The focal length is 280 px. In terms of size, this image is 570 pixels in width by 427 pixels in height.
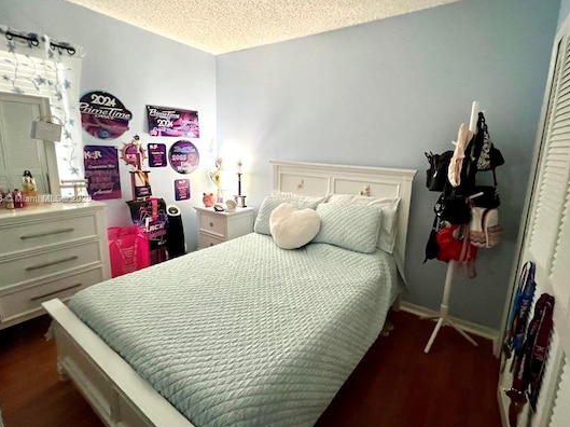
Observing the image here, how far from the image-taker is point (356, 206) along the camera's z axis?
209cm

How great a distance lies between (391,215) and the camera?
6.79 ft

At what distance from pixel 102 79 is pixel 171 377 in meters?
2.51

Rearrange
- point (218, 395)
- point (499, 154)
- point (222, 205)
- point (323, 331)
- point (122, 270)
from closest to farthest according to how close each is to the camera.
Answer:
1. point (218, 395)
2. point (323, 331)
3. point (499, 154)
4. point (122, 270)
5. point (222, 205)

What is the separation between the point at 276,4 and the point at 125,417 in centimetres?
252

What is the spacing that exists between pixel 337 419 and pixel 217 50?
3.35 m

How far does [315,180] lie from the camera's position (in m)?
2.58

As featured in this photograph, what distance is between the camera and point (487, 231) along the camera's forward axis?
1.64m

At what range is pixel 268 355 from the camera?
1.07 m

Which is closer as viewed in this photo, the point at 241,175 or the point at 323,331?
the point at 323,331

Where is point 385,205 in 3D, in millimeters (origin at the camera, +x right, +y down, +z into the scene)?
(790, -70, 2161)

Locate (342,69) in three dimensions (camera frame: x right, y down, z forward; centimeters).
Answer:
(49, -124, 232)

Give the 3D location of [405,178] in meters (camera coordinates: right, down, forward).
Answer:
(0.93, -0.28, 2.11)

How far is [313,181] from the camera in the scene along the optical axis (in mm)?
2592

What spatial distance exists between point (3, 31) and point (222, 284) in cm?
223

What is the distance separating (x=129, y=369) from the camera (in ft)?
3.72

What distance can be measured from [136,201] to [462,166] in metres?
2.71

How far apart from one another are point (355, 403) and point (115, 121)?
2.82 meters

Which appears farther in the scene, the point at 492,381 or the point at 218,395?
the point at 492,381

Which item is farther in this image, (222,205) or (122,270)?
(222,205)

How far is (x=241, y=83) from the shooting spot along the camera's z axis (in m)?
3.00

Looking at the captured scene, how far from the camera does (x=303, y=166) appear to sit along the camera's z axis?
2.61m

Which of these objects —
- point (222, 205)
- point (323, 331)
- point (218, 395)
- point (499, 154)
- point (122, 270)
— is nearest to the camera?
point (218, 395)
